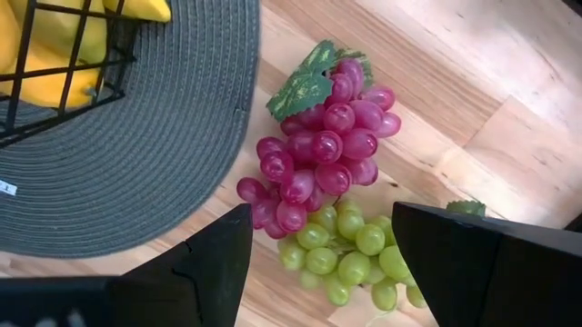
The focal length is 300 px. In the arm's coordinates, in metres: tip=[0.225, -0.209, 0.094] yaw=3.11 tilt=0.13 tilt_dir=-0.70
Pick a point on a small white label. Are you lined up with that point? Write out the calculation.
Small white label: at (6, 187)
Spot straight below the gripper: (327, 172)
Offset right in the image: about -0.255 m
Offset up in the image: about -0.035 m
Image right, in the arm's axes = (cos(yaw), sin(yaw)) = (cos(3.11), sin(3.11)) = (-1.000, 0.032)
Image up, in the arm's axes = (-sin(yaw), cos(yaw)) = (-0.032, -1.000)
Move = offset right * image right + offset up * image up = -0.255 * (-1.000, 0.032) + (-0.035) * (-0.032, -1.000) = (0.256, 0.027) m
New position = tip + move = (0.225, -0.209) + (0.256, 0.027) = (0.481, -0.182) m
Length of the move = sqrt(0.256^2 + 0.027^2) = 0.257 m
Lined up (within 0.02 m)? 0.257 >= 0.02, so no
